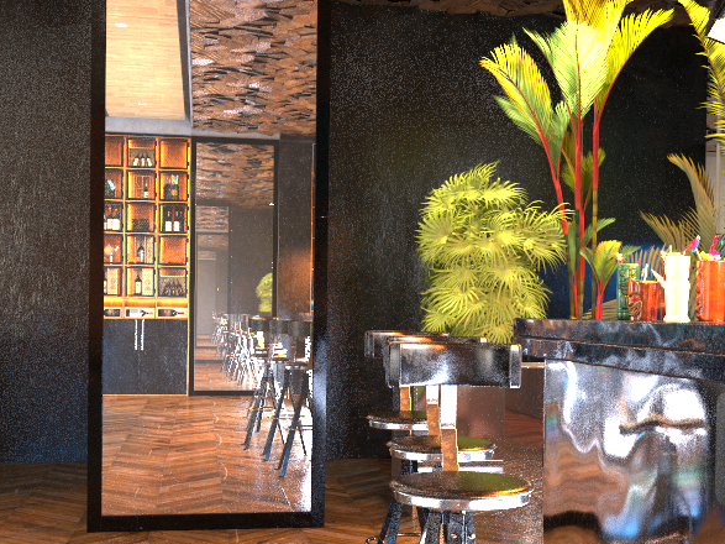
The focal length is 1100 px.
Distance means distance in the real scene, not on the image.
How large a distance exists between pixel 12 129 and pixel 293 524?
4.19m

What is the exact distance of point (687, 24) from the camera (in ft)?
30.2

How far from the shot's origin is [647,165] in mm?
9203

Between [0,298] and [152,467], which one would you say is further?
[0,298]

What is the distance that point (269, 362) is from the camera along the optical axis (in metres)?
5.95

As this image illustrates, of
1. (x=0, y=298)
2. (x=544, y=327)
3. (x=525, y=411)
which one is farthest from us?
(x=0, y=298)

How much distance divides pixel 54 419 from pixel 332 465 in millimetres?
2152

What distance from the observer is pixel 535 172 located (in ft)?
29.7

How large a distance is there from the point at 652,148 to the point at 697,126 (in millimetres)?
445

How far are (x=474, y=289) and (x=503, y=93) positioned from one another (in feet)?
11.0

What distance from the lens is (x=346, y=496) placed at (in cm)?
696

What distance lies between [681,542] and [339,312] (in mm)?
5929

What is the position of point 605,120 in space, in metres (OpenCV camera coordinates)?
(2.04, -1.26, 9.16)

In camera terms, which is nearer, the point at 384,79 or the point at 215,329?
the point at 215,329

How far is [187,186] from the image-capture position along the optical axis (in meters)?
5.92

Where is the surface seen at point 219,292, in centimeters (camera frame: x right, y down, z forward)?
(-77, 11, 593)

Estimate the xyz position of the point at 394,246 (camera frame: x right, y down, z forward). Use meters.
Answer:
(0.26, -0.20, 8.86)

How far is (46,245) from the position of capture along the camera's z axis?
8.47 m

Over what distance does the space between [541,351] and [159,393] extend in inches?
104

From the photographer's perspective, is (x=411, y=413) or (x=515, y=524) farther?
(x=515, y=524)

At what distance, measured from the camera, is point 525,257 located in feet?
21.7

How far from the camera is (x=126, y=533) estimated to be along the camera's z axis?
574 cm

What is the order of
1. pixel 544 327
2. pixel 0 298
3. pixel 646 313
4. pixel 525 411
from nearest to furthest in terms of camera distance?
pixel 646 313
pixel 544 327
pixel 525 411
pixel 0 298
